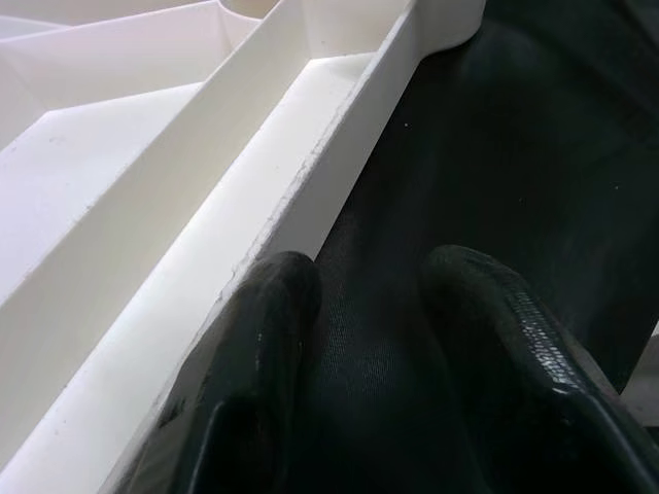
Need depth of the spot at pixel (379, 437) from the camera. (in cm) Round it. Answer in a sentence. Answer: The distance between the lens and the spot at pixel (379, 437) is 9 centimetres.
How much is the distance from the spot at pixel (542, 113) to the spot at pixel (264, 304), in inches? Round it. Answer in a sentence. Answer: A straight line from the spot at pixel (542, 113) to the spot at pixel (264, 304) would be 5 inches long.
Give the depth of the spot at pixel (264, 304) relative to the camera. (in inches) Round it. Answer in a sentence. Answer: From the lens, the spot at pixel (264, 304) is about 3 inches away.
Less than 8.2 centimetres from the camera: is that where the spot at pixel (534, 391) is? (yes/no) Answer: yes
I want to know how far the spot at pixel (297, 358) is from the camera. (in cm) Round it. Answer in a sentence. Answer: From the viewpoint of this photo, the spot at pixel (297, 358) is 8 centimetres away.
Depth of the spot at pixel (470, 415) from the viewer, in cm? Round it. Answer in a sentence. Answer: The camera is separated from the spot at pixel (470, 415) by 8 centimetres.
